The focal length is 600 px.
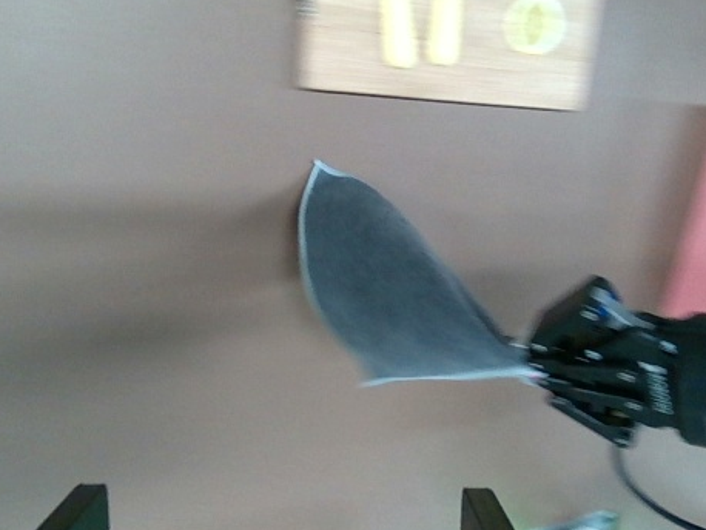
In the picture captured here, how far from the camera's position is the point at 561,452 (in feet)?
2.929

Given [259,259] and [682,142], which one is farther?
[682,142]

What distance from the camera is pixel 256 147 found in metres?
0.551

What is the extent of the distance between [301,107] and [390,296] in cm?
19.8

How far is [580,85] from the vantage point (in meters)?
0.699

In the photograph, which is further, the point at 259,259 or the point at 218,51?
the point at 259,259

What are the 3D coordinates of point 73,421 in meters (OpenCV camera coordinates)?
(-0.263, 0.147, 0.544)

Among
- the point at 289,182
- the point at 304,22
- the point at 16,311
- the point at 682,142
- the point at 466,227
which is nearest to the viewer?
the point at 16,311

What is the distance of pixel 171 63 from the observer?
49.7 cm

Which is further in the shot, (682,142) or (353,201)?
(682,142)

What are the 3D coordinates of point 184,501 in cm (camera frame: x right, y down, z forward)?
(-18.0, 25.2, 62.3)

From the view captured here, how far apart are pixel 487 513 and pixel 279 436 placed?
0.551 metres

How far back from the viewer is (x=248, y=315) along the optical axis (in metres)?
0.597

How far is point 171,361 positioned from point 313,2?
35.9cm

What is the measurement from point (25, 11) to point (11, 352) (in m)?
0.279

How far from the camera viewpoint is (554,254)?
765 mm

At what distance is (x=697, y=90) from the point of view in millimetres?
798

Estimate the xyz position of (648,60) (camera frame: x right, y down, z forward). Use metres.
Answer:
(0.359, -0.249, 0.743)

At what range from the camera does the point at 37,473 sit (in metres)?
0.543

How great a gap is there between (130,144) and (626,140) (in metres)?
0.599

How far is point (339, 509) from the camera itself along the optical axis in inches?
28.65

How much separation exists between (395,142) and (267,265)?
0.595 feet

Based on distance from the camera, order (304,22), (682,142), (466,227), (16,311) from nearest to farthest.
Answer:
(16,311), (304,22), (466,227), (682,142)
